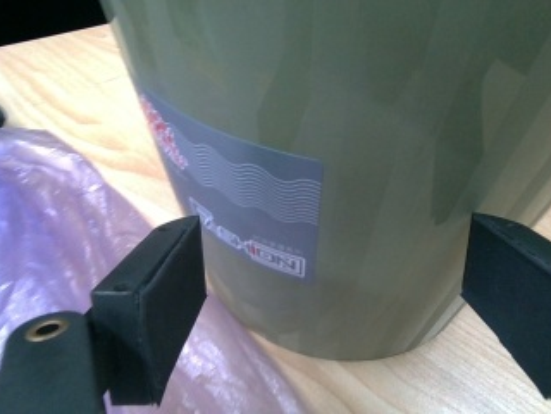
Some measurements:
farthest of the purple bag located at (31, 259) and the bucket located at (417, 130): The purple bag
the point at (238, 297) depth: 16.4 cm
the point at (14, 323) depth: 18.8 cm
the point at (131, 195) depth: 25.4 cm
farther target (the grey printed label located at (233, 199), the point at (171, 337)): The grey printed label located at (233, 199)
